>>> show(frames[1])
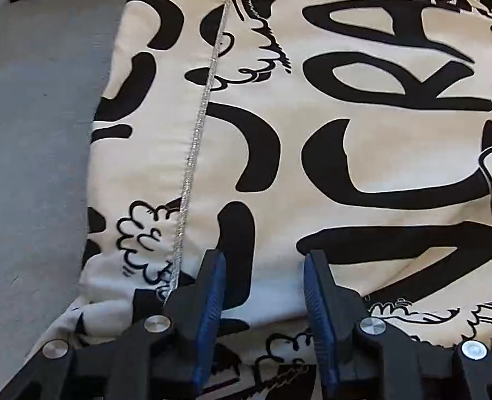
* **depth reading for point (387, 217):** 5 inches
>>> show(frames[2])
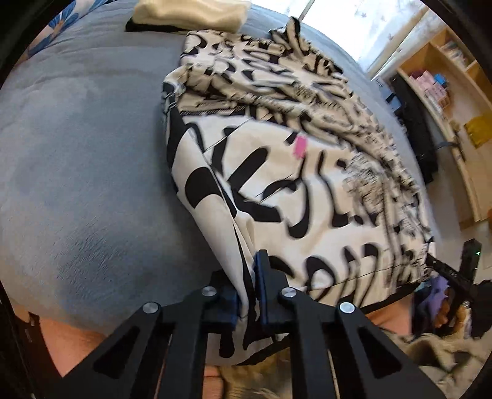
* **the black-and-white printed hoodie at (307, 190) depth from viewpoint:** 8 inches
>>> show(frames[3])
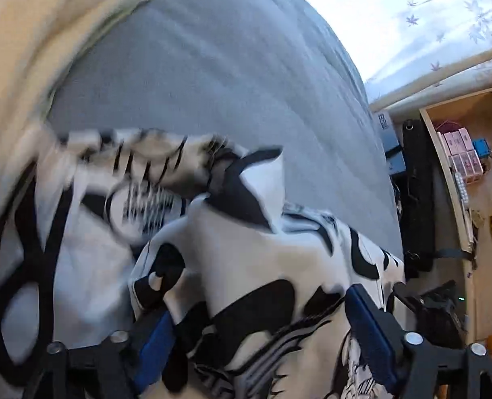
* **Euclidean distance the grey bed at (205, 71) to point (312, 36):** 21 inches
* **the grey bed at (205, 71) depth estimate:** 10 inches
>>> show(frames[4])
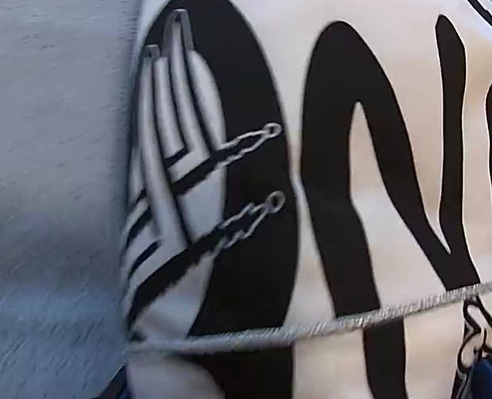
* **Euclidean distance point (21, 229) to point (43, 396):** 2 inches
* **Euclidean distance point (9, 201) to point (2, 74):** 2 inches
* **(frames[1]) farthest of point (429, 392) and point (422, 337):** Point (422, 337)
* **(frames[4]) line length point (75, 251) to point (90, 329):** 1 inch
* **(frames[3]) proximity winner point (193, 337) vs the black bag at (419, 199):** Point (193, 337)
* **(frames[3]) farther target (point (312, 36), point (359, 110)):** Point (359, 110)
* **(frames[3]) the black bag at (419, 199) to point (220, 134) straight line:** 43 inches
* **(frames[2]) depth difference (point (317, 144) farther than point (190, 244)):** 4 inches
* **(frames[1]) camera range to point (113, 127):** 6 inches
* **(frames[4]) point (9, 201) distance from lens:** 5 inches
